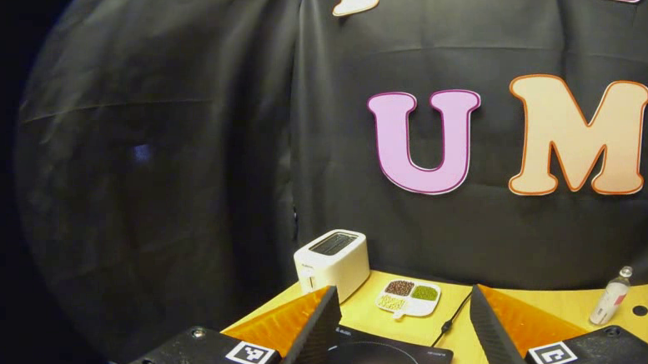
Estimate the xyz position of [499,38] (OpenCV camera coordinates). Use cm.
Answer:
(40.6, -41.6, 46.4)

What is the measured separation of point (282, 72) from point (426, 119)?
0.56 m

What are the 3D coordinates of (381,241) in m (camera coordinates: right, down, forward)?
(0.174, 0.214, 0.810)

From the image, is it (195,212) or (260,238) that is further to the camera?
(260,238)

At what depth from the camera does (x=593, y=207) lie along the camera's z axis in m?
0.40

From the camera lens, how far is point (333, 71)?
803mm

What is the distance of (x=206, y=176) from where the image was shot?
72.1 centimetres

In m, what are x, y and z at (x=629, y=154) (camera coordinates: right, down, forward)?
(0.690, -0.067, 0.302)

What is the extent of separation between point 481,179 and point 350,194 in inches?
15.97

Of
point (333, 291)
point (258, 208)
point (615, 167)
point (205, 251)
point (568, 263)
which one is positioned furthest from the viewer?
point (258, 208)

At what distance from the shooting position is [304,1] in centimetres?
83.9

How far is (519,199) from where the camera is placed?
52.2 centimetres

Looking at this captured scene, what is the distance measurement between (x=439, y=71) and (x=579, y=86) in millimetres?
369

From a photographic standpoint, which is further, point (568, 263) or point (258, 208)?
point (258, 208)

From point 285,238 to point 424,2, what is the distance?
3.281ft

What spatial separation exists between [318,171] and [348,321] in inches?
21.43

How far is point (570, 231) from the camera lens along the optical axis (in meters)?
0.44

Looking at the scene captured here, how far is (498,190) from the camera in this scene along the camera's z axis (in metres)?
0.56

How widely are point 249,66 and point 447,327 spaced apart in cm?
100.0

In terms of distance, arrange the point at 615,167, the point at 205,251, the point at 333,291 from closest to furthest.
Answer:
the point at 333,291 < the point at 615,167 < the point at 205,251

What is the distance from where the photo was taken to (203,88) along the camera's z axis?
0.68 meters

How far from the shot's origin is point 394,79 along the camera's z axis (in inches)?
26.70
